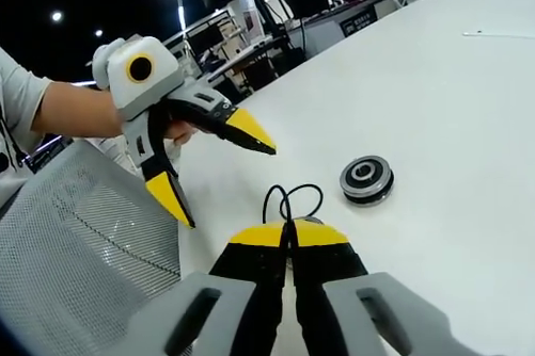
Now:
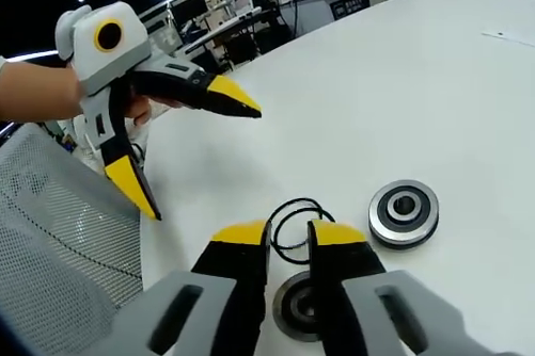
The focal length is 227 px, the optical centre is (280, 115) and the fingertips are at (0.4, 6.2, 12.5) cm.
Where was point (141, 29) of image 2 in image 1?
[171, 60]
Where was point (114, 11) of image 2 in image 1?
[143, 45]
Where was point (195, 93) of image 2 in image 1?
[218, 125]
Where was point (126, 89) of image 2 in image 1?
[164, 112]
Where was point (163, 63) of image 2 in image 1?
[193, 92]
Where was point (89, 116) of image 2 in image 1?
[129, 138]
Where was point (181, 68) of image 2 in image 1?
[206, 99]
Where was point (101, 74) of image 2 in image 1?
[137, 102]
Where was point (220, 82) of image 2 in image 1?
[238, 116]
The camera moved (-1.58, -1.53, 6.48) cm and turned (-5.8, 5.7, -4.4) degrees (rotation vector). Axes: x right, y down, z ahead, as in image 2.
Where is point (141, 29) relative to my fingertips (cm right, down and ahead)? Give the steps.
Same point in image 1: (171, 60)
Lens distortion: too large to triangulate
Depth ~ 16.7 cm
Right of the camera ~ -12.6 cm
Down from the camera ~ -7.9 cm
Offset = (right, down, depth) - fingertips = (-12.6, -7.9, 16.7) - (0.4, 6.2, 12.5) = (-13.0, -14.1, 4.2) cm
Is that point where the fingertips would close? no
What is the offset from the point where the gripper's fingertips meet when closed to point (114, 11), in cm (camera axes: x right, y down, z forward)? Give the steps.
Same point in image 1: (143, 45)
Lens distortion: too large to triangulate
Depth ~ 13.6 cm
Right of the camera ~ -13.8 cm
Down from the camera ~ -8.7 cm
Offset = (right, down, depth) - fingertips = (-13.8, -8.7, 13.6) - (0.4, 6.2, 12.5) = (-14.2, -14.9, 1.1) cm
Is that point where the fingertips would close? no
